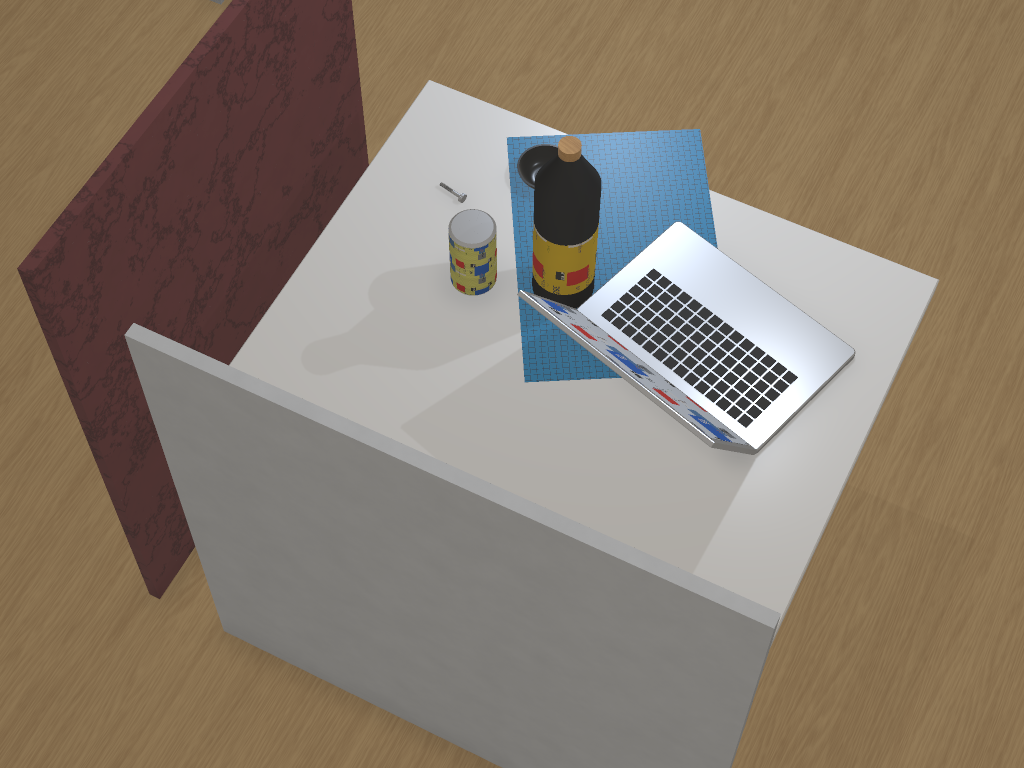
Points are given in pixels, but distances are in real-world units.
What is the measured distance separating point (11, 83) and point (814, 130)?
5.209 feet

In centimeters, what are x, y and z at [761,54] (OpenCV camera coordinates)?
(50.2, -66.2, 353.0)

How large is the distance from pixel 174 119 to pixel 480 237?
43.4 centimetres

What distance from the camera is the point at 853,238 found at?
3290mm

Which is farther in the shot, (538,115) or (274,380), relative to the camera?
(538,115)

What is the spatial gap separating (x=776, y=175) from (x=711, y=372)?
1.07m

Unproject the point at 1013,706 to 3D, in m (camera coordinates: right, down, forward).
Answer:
(0.801, 0.515, 2.805)

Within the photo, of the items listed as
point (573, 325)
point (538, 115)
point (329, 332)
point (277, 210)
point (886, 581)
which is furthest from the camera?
point (538, 115)

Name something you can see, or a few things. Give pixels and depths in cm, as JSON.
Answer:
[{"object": "can", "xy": [473, 252], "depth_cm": 239.1}, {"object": "laptop", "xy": [704, 341], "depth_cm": 243.0}]

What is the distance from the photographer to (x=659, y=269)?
249.4cm

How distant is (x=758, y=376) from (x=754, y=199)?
1.00 metres

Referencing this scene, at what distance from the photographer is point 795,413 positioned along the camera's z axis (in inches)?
93.38

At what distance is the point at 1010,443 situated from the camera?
3059mm

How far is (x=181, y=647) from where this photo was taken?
9.361 ft

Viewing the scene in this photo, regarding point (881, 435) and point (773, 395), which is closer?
point (773, 395)

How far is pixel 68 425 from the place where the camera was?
307.2 centimetres

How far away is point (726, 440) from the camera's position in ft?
7.33

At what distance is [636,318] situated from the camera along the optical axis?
8.034 ft
